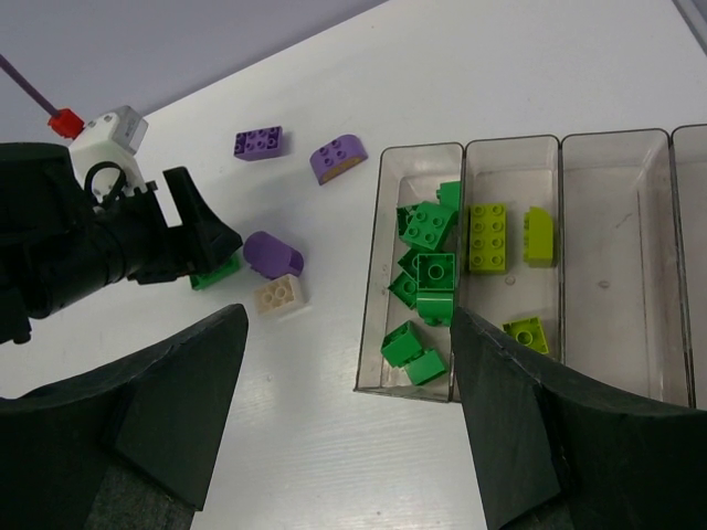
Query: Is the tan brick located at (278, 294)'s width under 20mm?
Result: No.
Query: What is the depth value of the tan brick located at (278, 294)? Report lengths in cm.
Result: Somewhere near 45.9cm.
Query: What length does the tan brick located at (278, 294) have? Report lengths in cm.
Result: around 5.3cm
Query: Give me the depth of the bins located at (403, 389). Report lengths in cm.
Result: 37.7cm, roughly.
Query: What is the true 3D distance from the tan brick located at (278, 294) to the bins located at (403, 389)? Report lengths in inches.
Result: approx 6.6in
